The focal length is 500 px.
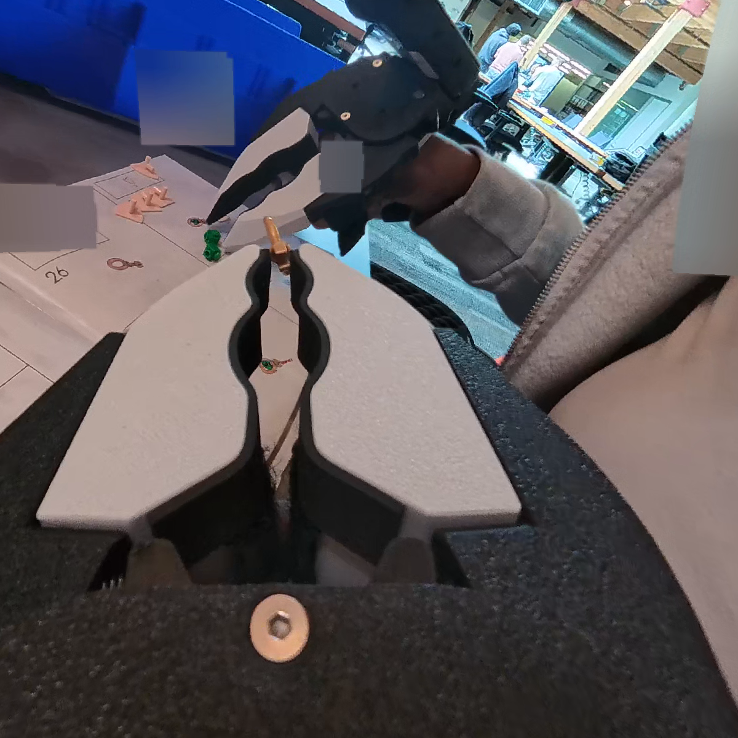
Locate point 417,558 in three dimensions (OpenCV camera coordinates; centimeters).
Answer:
(0.5, 2.1, 6.5)

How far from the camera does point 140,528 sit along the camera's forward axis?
63 millimetres

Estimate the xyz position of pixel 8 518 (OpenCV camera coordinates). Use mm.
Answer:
(-46, 19, 61)

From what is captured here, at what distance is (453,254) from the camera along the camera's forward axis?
1.212ft

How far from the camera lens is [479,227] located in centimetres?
34.6

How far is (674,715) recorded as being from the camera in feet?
0.192

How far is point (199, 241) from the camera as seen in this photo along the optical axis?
0.921ft

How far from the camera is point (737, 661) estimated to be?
9.41 inches

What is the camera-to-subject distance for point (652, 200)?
25.8cm

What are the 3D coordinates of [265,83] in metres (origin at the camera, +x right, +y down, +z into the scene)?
(-0.075, -0.212, 0.330)

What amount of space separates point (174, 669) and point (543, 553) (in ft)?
0.142

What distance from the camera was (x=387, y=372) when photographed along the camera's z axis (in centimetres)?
8.8

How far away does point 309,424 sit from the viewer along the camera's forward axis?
0.256ft

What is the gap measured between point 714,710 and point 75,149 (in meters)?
0.346
